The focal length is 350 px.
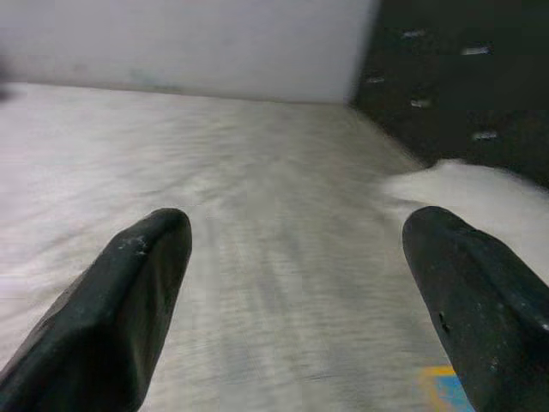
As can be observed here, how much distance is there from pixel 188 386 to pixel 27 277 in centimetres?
30.4

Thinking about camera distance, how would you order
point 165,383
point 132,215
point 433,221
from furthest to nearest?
1. point 132,215
2. point 165,383
3. point 433,221

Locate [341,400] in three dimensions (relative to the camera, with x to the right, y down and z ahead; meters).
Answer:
(0.080, 0.244, 0.436)

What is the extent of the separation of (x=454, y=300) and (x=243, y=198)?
70.5 centimetres

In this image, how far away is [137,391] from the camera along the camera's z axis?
71 millimetres

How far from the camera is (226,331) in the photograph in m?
0.491

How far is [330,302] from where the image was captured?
564mm

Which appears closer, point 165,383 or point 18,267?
point 165,383

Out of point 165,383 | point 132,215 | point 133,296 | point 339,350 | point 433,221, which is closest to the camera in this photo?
point 133,296

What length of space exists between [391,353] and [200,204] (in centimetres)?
45.2

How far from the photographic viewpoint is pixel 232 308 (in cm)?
52.5

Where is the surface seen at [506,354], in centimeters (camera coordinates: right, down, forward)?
(4.0, 2.6, 6.2)

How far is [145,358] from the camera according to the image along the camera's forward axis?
0.073 m

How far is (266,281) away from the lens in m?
0.581

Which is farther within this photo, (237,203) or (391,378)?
(237,203)

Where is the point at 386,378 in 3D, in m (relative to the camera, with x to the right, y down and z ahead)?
(0.146, 0.234, 0.470)

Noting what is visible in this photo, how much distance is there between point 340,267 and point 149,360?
585 millimetres

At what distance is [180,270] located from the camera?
3.84 inches

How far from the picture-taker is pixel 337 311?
553 millimetres

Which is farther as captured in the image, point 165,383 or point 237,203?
point 237,203

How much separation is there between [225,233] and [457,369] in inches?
23.71

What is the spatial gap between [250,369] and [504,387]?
43.5cm

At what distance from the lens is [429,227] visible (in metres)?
0.089
